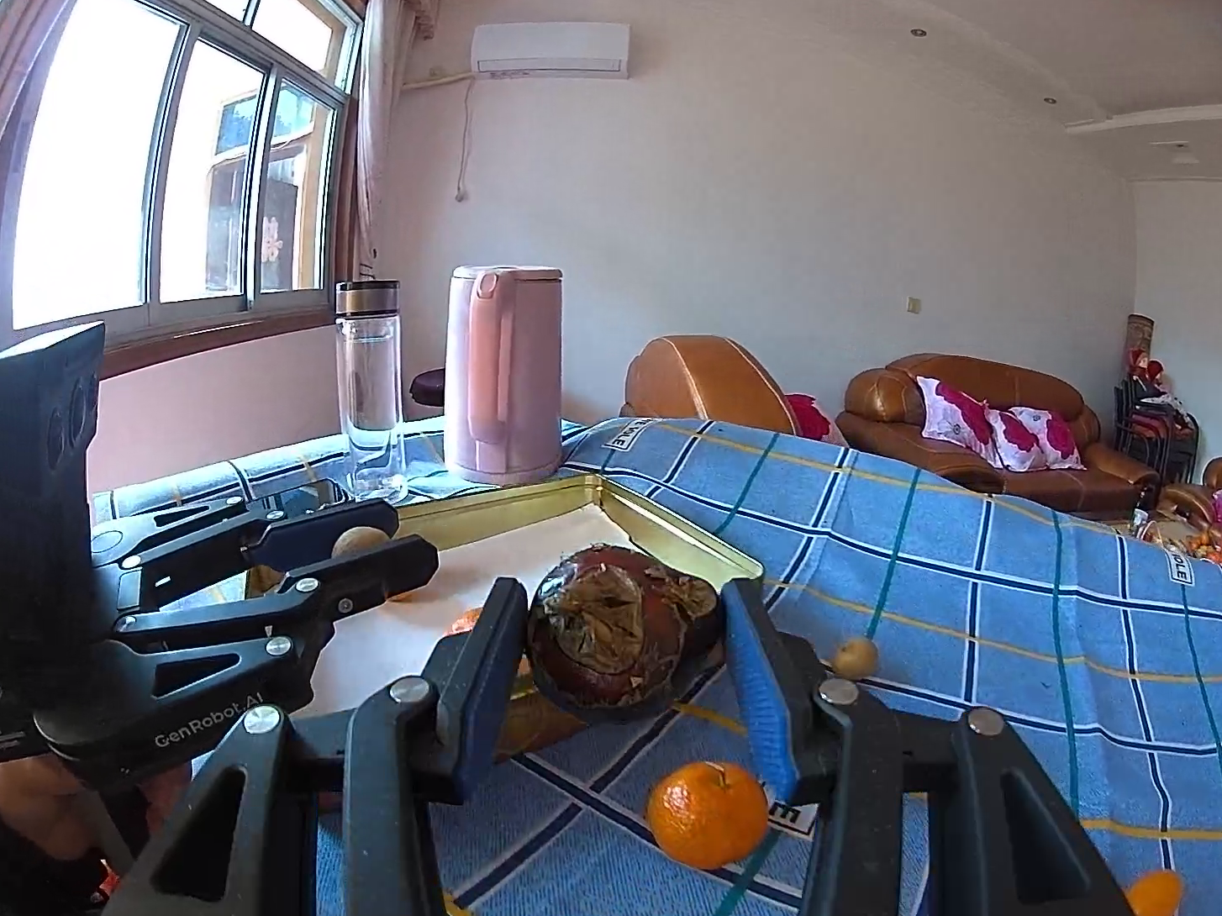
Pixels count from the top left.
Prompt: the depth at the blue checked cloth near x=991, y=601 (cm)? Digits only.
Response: 32.0

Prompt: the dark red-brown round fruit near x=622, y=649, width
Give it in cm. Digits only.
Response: 3.7

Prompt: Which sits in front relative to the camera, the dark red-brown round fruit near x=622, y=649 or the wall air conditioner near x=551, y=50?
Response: dark red-brown round fruit

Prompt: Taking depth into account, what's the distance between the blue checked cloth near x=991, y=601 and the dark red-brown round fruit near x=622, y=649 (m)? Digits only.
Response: 0.375

